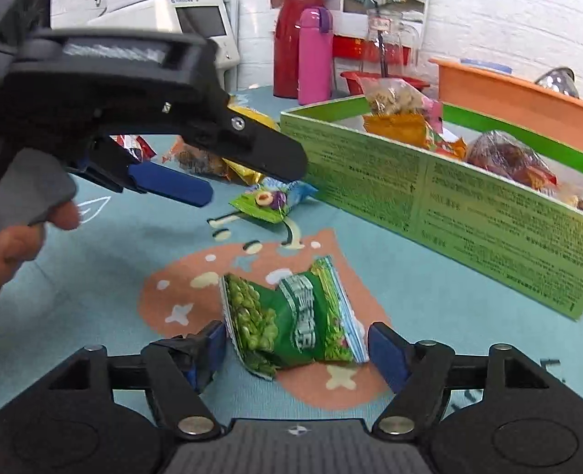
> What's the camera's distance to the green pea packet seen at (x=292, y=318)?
Maybe 14.5 centimeters.
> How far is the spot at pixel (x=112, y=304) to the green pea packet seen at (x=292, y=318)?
Around 11.5 centimeters, point to point.
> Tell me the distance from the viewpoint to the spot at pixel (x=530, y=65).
About 51.7 centimeters.
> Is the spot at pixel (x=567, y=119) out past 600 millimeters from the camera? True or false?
False
